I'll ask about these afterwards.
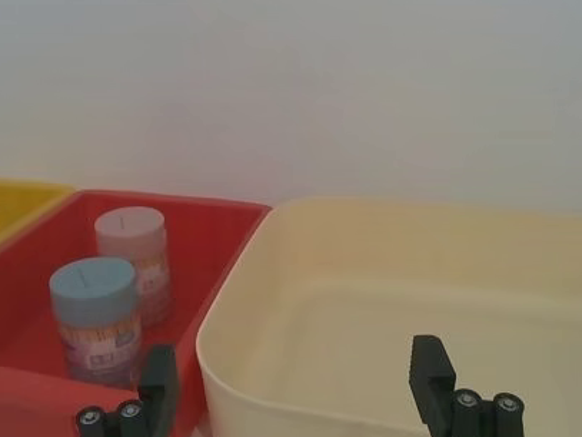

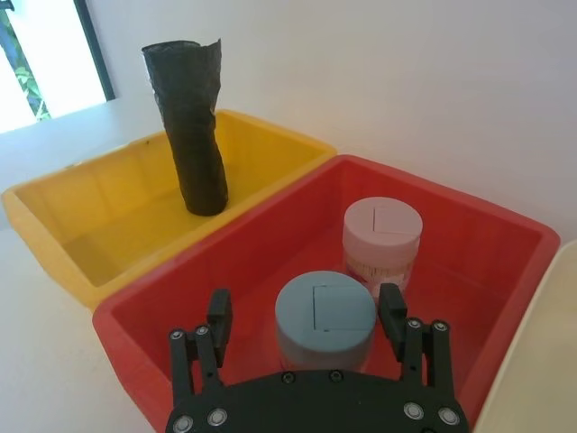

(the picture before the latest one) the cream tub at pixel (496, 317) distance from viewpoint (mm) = 444
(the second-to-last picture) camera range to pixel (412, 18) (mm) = 461
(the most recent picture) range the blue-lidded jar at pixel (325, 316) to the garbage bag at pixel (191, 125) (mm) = 211
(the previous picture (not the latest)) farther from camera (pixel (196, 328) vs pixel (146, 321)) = pixel (146, 321)
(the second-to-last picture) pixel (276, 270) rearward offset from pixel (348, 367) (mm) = 62
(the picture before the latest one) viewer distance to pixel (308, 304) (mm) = 454
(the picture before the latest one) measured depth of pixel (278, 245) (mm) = 446
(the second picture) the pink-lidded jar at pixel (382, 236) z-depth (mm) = 217
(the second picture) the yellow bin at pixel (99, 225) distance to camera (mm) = 359
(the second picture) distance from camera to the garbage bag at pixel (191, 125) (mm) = 306
